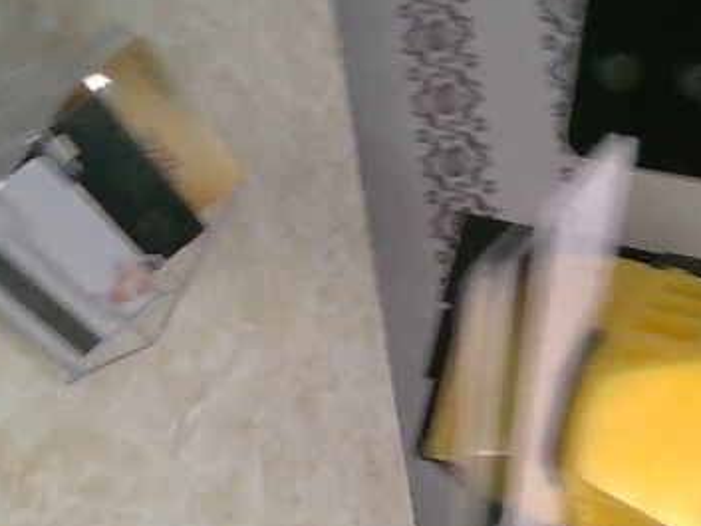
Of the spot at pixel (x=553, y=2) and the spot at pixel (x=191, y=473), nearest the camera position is the spot at pixel (x=191, y=473).
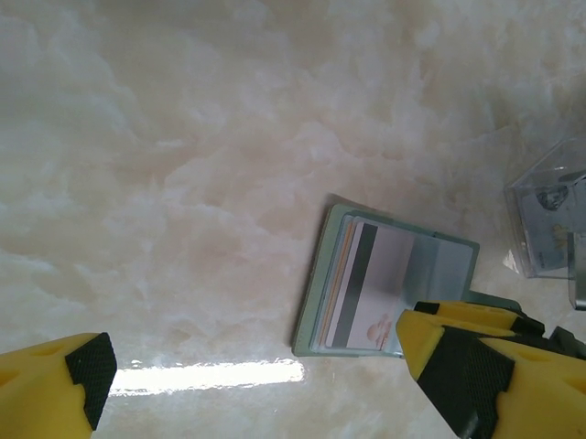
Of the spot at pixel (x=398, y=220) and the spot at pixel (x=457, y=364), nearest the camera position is the spot at pixel (x=457, y=364).
